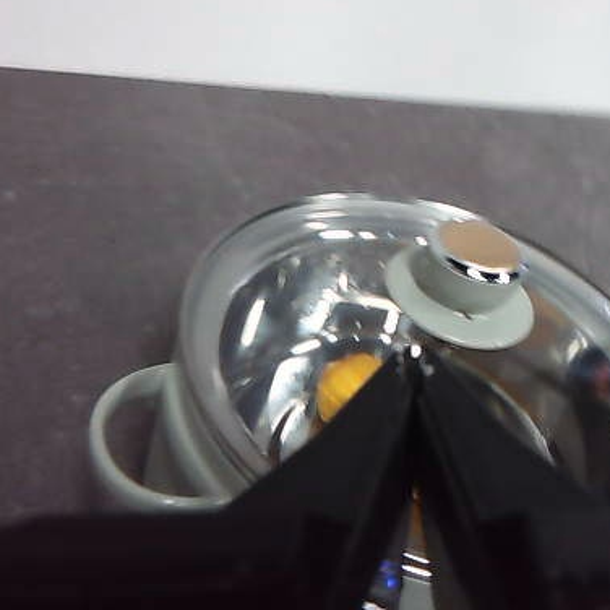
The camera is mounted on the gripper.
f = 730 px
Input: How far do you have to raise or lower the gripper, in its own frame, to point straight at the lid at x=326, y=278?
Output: down: 10.0 centimetres
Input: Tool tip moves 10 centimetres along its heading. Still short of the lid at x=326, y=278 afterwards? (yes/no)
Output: yes
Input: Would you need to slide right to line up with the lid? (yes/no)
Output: no
